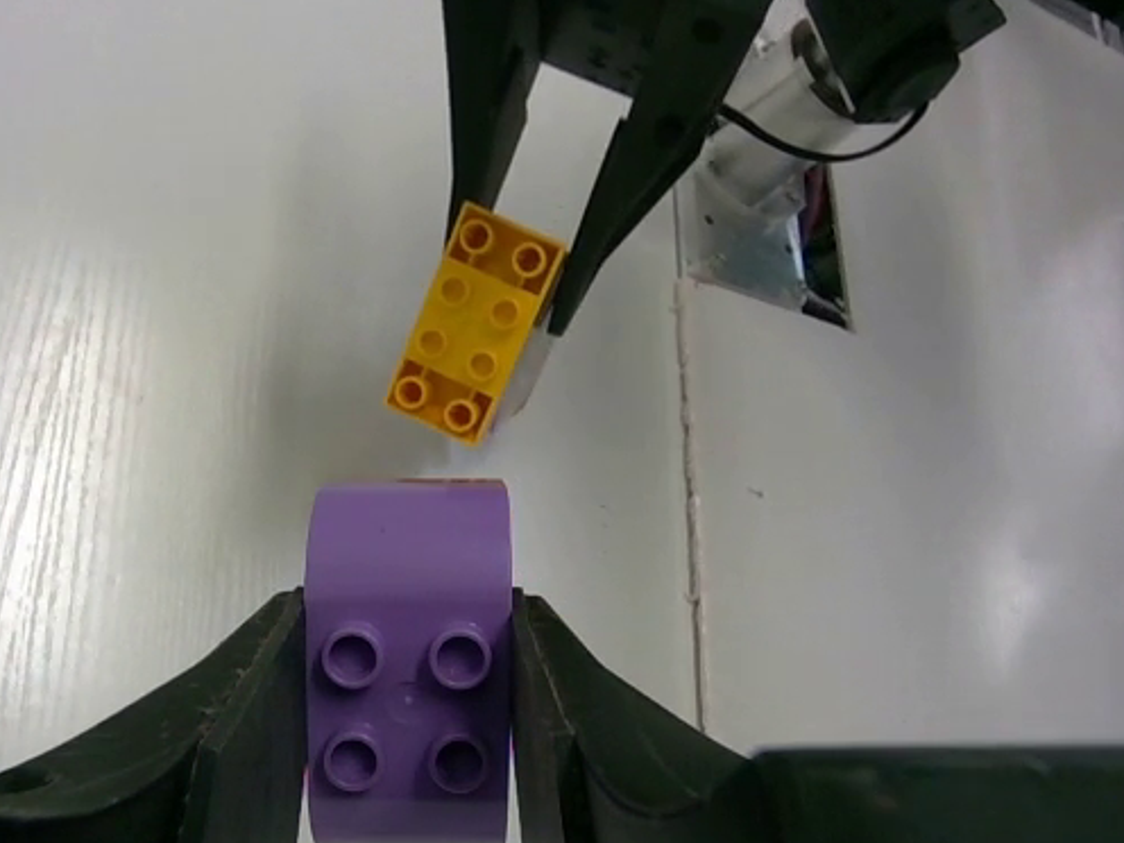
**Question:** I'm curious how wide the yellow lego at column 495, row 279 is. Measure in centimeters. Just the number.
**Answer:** 3.0

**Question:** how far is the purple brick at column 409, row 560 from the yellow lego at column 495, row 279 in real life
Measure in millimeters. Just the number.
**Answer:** 138

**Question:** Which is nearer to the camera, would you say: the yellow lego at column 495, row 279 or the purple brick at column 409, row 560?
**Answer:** purple brick

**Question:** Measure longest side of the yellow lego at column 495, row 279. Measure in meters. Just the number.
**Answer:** 0.063

